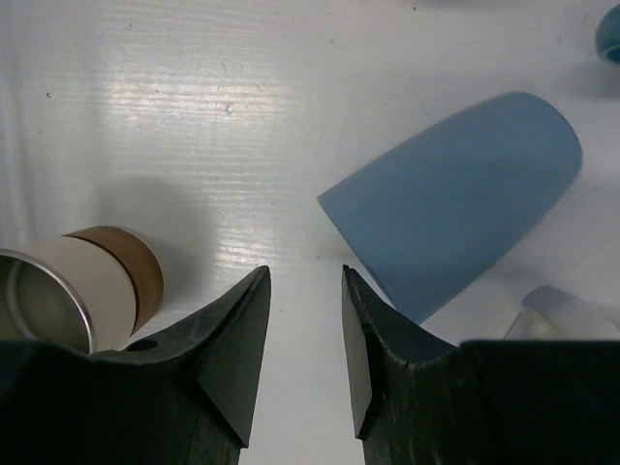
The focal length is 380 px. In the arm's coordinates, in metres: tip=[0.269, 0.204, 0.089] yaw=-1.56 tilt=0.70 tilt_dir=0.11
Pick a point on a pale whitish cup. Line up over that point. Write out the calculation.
Pale whitish cup: at (80, 290)
Spot straight below the gripper: (322, 237)
Offset right in the image ≈ -0.096 m
Offset up in the image ≈ -0.009 m
Image right, in the arm's axes = (cos(yaw), sin(yaw)) = (cos(-1.56), sin(-1.56)) = (0.011, -1.000)
Image up, in the arm's axes = (-sin(yaw), cos(yaw)) = (1.000, 0.011)
Move = offset right · image right + offset up · image up = -0.096 · (0.011, -1.000) + (-0.009) · (1.000, 0.011) = (-0.010, 0.096) m
New position = tip + move = (0.269, 0.204) + (-0.010, 0.096) = (0.259, 0.300) m
Length of the move = √((-0.010)² + 0.096²) = 0.097 m
Lined up before the move (within 0.02 m)? 0.097 ≥ 0.02, so no
